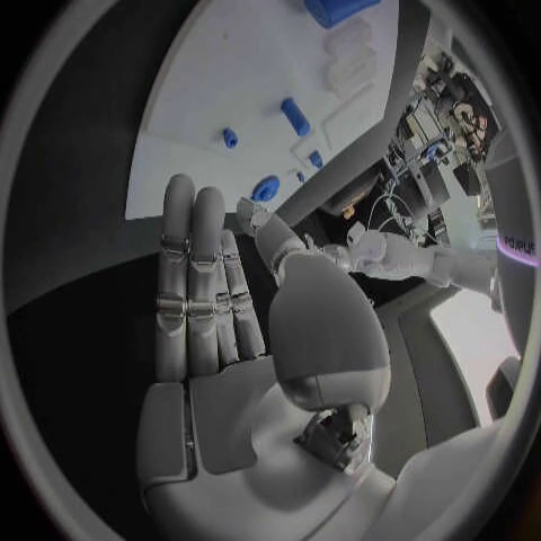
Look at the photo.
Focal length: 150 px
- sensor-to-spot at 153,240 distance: 233 mm
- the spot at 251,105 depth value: 121 mm
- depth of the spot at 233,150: 165 mm
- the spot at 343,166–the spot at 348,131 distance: 212 mm
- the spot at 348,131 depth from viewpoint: 241 mm
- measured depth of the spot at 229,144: 129 mm
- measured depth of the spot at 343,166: 429 mm
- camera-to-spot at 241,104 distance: 115 mm
